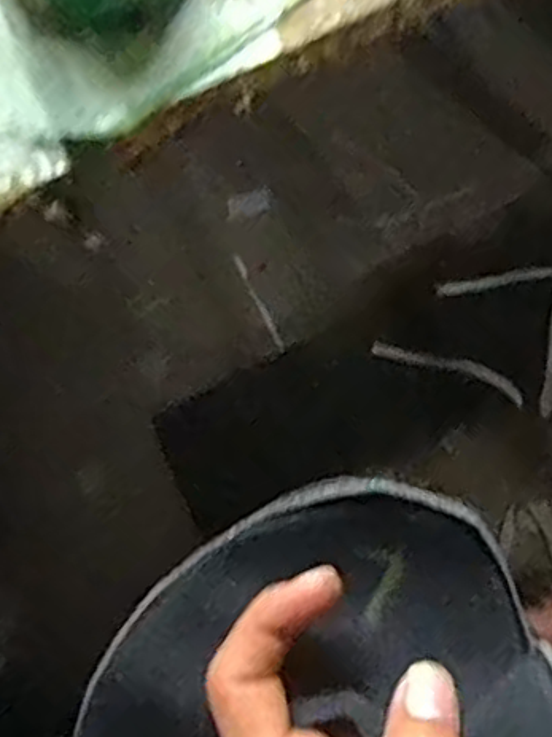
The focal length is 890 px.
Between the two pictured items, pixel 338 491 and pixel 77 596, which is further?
pixel 77 596

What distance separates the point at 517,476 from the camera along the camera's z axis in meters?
0.979

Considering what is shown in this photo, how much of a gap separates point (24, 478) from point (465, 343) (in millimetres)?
521

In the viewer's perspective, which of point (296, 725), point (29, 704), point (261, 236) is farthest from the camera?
point (261, 236)

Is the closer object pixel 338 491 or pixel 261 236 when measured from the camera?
pixel 338 491

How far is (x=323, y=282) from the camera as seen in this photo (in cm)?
106.4

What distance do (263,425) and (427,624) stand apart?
0.726m

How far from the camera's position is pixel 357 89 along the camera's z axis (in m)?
1.076

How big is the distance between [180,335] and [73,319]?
0.384ft

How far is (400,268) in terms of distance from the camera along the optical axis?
105.0 cm

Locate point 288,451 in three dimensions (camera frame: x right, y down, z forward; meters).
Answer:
(0.018, 0.094, 1.008)

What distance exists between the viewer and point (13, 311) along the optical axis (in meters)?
1.032

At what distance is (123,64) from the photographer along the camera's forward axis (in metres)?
0.405

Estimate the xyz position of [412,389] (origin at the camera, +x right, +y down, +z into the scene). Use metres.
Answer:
(0.161, 0.024, 1.017)

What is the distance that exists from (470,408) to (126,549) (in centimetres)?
41.9

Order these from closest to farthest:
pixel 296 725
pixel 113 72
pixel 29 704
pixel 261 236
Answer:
1. pixel 296 725
2. pixel 113 72
3. pixel 29 704
4. pixel 261 236

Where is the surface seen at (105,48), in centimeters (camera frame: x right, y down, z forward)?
(-7.2, -13.9, 40.6)

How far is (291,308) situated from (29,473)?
347mm

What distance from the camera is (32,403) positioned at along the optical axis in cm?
104.2

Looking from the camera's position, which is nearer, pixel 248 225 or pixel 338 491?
pixel 338 491

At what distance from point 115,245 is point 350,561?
81.6 centimetres

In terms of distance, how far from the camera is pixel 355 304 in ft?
3.427

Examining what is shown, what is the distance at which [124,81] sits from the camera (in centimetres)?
40.3
